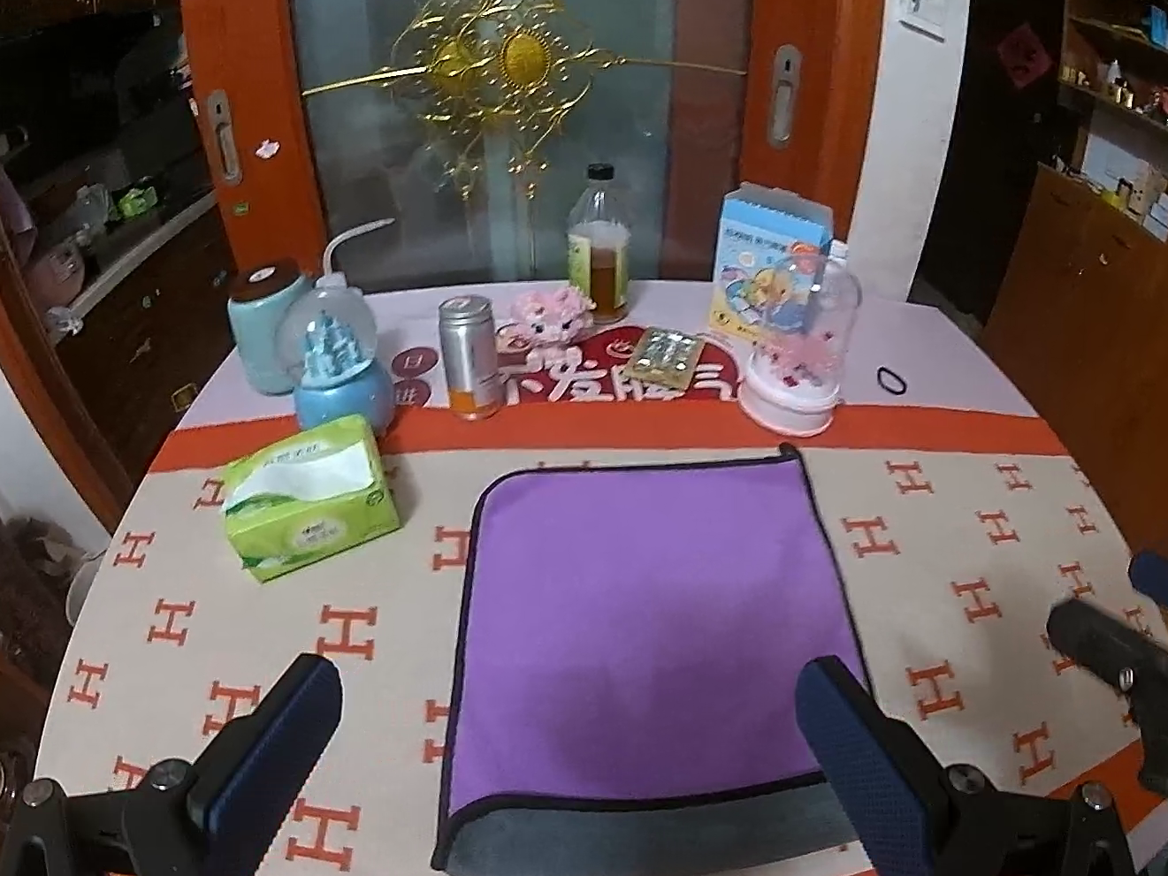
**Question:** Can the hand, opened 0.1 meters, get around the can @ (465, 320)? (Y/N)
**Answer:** Y.

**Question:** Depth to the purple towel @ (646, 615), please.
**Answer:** Around 0.374 meters.

